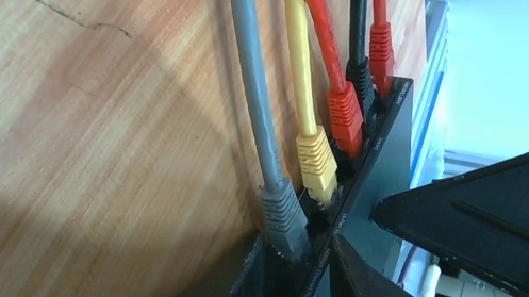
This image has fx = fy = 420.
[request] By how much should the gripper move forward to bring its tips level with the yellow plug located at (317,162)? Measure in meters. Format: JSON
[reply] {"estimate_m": 0.020}
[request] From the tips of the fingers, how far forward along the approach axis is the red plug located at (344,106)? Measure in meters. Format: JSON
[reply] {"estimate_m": 0.045}
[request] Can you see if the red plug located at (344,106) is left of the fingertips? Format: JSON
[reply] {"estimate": false}
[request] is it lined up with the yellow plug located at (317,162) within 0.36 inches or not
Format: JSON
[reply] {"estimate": false}
